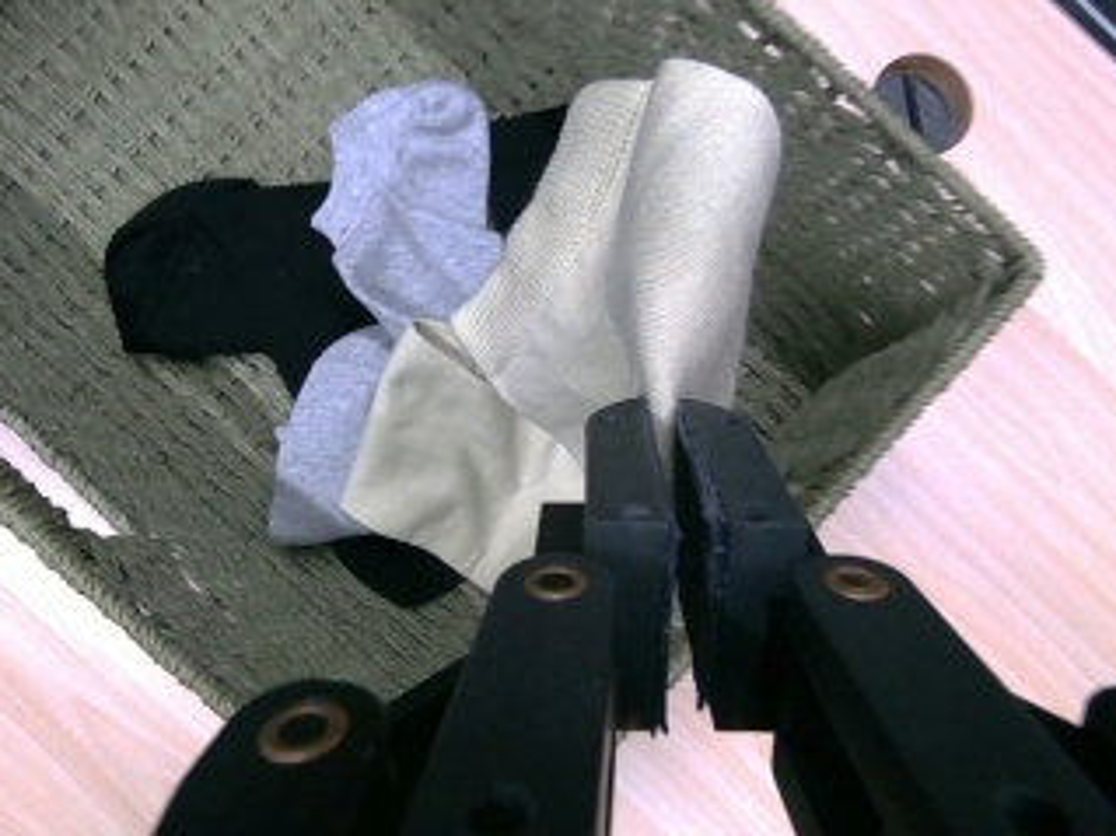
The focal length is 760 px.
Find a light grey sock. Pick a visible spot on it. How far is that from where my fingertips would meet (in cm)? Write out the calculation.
Where the fingertips would meet: at (653, 460), depth ≈ 11.2 cm
Light grey sock: at (320, 435), depth ≈ 29.2 cm
Forward = object depth - fingertip depth = 29.2 - 11.2 = 18.0 cm
Right of the fingertips ≈ -11.4 cm
Down from the fingertips ≈ 0.1 cm
Total distance = √(forward² + right² + down²) = √(18.0² + (-11.4)² + 0.1²) = 21.3 cm
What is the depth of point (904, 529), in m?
0.340
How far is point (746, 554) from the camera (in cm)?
7.7
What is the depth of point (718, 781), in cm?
32.6
